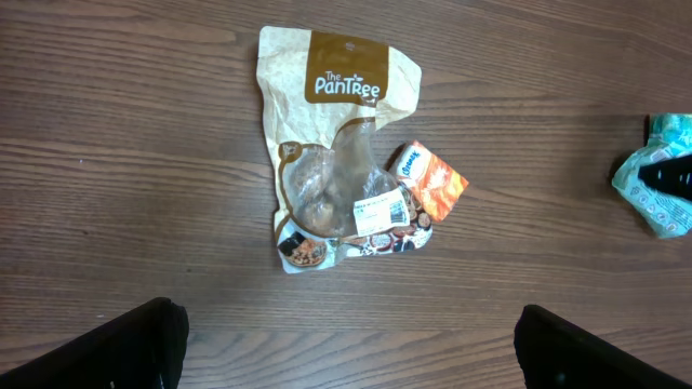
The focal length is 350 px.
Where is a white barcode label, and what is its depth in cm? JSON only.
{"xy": [381, 212], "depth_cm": 30.8}
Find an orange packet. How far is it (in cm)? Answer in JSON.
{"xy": [436, 184], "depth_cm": 35.0}
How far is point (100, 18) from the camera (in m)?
0.301
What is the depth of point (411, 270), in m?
0.374
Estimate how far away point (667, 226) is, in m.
0.430
